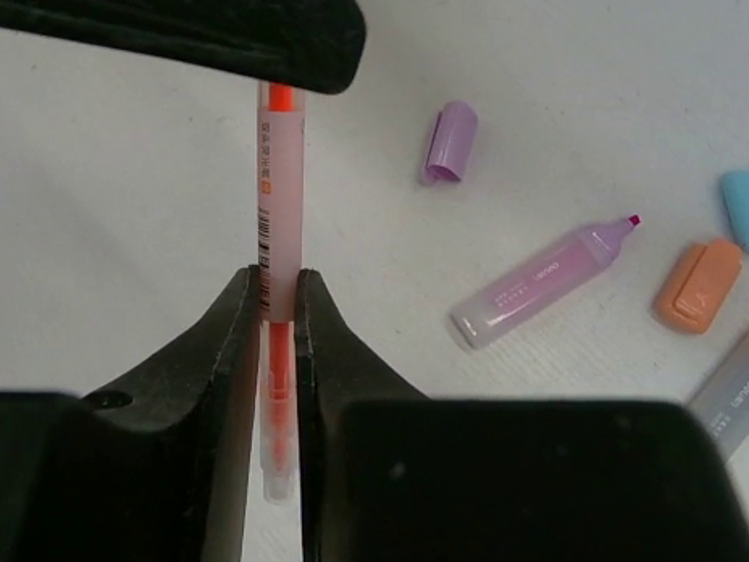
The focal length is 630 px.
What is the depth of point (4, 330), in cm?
37.0
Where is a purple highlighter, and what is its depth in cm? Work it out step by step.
Location: (588, 249)
Edge pixels: (462, 332), (639, 218)
Size in pixels = √((639 − 462)² + (332 − 218)²) = 211 px
Real size ≈ 10.4 cm
Distance from the camera = focal length × real size ÷ size in pixels = 630 × 10.4 ÷ 211 = 31.1 cm
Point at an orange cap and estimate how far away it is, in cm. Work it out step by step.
Location: (696, 289)
Edge pixels: (674, 326), (724, 240)
Size in pixels = √((724 − 674)² + (326 − 240)²) = 99 px
Real size ≈ 4.7 cm
Distance from the camera = focal length × real size ÷ size in pixels = 630 × 4.7 ÷ 99 = 29.9 cm
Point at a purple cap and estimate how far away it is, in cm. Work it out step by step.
Location: (456, 128)
Edge pixels: (442, 180), (462, 101)
Size in pixels = √((462 − 442)² + (180 − 101)²) = 81 px
Real size ≈ 4.3 cm
Distance from the camera = focal length × real size ÷ size in pixels = 630 × 4.3 ÷ 81 = 33.4 cm
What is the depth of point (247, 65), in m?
0.10
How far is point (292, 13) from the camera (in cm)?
9.4
